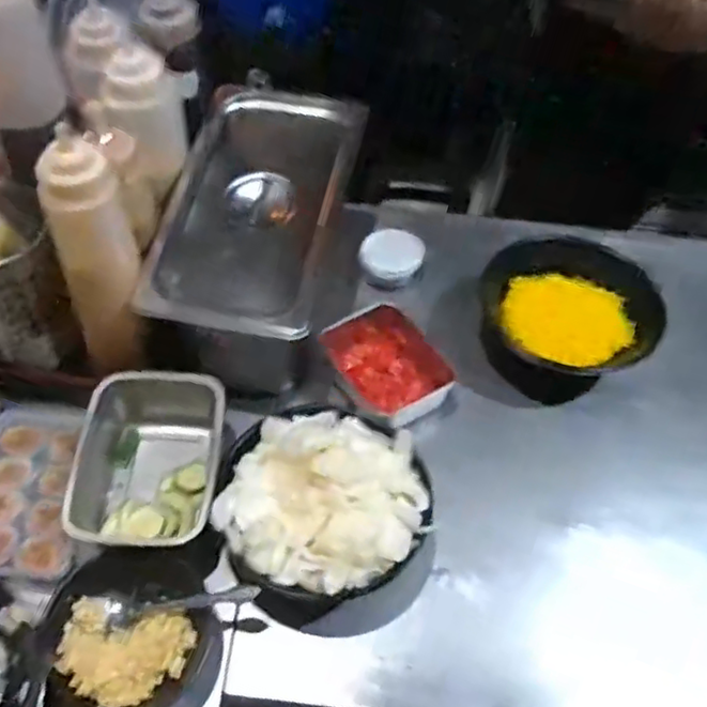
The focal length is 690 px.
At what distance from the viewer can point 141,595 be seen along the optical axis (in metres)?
0.590

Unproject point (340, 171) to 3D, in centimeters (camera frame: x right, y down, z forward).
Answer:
(-1.5, -19.0, 76.3)

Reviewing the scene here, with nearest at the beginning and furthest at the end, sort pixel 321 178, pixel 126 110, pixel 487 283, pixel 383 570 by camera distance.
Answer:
pixel 383 570, pixel 126 110, pixel 321 178, pixel 487 283

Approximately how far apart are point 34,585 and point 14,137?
17.64 inches

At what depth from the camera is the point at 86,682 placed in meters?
0.526

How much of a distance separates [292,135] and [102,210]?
0.823ft

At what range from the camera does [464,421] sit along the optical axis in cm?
77.9

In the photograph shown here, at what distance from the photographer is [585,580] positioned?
2.376 feet

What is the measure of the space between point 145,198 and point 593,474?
543mm

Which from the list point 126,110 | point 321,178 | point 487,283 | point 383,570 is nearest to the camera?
point 383,570

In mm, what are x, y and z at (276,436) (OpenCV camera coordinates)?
(-73, 80, 647)

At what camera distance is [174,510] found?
26.12 inches

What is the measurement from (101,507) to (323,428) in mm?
240

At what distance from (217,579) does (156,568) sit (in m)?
0.058

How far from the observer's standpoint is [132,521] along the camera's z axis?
66.3cm

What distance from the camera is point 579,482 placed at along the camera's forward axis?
0.752 m

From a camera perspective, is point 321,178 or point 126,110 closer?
point 126,110

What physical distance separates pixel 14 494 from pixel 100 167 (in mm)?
319

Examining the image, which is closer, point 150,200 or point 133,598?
point 133,598

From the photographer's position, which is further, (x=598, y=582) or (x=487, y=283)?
(x=487, y=283)

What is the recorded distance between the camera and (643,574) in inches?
28.14

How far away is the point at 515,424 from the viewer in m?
0.773

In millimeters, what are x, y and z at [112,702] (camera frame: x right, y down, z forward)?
(-196, 285, 524)
